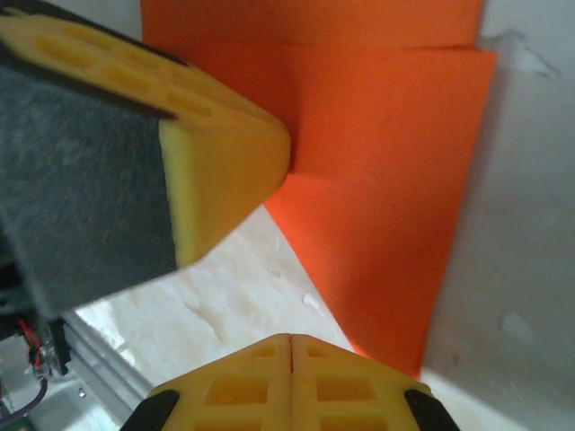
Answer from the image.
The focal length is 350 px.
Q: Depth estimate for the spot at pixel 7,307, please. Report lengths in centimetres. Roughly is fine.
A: About 8cm.
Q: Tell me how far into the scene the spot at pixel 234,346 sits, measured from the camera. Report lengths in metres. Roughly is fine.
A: About 0.15m.
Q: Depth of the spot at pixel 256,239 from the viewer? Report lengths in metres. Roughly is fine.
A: About 0.12m.
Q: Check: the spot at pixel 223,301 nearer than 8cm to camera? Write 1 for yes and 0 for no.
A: 0
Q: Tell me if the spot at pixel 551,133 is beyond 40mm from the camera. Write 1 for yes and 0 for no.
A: 1
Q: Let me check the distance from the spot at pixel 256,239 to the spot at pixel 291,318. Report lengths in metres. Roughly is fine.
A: About 0.03m.
